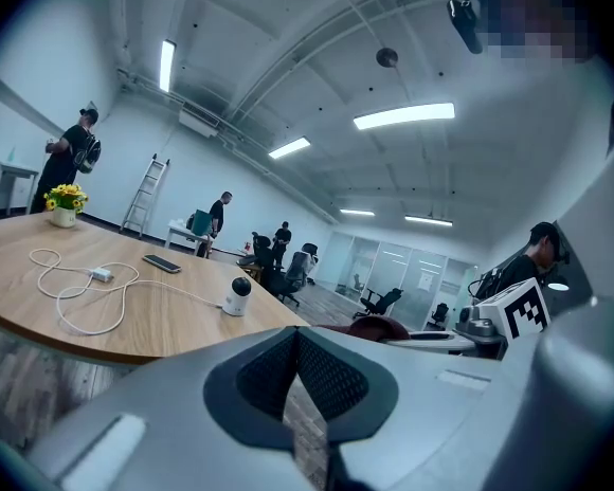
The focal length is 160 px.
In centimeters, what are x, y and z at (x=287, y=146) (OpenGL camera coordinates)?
(-36.4, 196.3, -286.3)

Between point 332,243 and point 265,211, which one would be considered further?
point 332,243

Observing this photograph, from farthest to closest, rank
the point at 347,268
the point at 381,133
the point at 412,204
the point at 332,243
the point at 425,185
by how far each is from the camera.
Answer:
the point at 332,243
the point at 347,268
the point at 412,204
the point at 425,185
the point at 381,133

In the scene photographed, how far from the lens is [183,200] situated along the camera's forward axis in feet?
10.303

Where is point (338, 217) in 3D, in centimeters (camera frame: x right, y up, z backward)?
(130.1, 116.9, -656.8)

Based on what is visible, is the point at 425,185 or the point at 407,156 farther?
the point at 425,185

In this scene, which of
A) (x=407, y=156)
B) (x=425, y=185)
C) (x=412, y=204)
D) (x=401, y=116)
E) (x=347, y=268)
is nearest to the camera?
(x=401, y=116)

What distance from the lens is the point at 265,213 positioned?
4705 millimetres

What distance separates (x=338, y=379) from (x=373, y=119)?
244.7 centimetres

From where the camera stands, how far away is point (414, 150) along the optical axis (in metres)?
2.785

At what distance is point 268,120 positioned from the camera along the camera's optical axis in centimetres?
314.9

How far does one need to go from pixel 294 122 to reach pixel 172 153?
295.5cm

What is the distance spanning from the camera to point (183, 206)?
3.165 m

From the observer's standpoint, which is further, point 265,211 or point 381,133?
point 265,211

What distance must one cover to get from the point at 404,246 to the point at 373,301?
2103mm

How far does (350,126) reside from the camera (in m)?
2.802

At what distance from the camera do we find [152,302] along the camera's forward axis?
28.5 cm

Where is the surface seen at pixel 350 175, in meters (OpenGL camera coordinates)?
(1.357, 2.154, -4.629)

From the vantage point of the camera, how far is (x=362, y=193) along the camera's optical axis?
16.985 feet

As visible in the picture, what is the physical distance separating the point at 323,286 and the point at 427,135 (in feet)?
18.112

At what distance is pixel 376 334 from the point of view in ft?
0.494

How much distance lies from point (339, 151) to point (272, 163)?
185.7cm

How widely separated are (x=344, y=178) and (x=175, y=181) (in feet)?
15.635
